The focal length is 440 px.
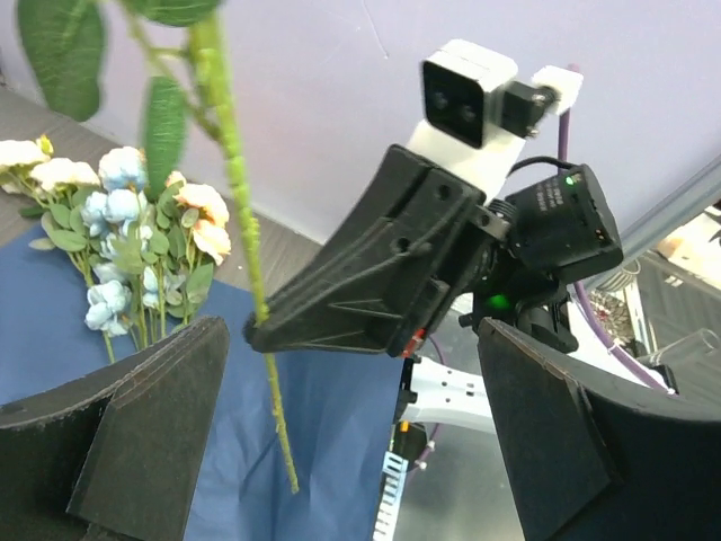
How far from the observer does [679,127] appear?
512 millimetres

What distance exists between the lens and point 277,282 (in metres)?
0.665

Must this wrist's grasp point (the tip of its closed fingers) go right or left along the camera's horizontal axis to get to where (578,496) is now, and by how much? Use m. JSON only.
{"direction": "right", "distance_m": 0.045}

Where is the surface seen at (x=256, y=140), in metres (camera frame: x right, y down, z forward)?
(-0.163, -0.205, 0.684)

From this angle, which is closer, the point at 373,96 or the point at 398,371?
the point at 398,371

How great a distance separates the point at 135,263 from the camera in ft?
1.748

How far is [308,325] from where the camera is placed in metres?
0.205

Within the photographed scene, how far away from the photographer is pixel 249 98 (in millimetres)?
635

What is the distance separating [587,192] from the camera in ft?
0.830

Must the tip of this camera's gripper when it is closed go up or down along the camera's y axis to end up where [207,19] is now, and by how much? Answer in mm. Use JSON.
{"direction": "up", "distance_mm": 83}

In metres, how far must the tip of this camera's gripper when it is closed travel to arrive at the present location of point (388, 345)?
0.097

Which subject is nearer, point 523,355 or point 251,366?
point 523,355

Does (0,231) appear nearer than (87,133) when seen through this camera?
Yes

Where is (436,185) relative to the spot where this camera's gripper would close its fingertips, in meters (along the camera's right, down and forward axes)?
(0.040, -0.060, 0.065)

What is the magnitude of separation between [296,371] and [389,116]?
0.357 meters

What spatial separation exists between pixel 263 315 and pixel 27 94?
77.6cm

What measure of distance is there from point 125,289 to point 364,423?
0.328 meters

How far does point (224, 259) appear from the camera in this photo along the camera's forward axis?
2.146ft

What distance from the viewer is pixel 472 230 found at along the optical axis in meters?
0.225

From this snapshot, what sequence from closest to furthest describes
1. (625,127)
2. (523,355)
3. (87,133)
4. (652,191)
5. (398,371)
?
(523,355) → (398,371) → (625,127) → (652,191) → (87,133)

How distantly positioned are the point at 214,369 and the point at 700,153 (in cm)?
62.0

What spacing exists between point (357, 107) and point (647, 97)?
0.349m

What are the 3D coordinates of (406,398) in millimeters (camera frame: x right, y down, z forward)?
(47, 131, 463)

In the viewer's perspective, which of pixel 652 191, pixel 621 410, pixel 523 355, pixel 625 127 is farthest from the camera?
pixel 652 191

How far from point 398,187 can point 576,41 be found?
0.398 meters

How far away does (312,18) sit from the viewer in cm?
53.5

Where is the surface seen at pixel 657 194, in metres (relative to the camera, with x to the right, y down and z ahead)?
(0.386, -0.103, 0.572)
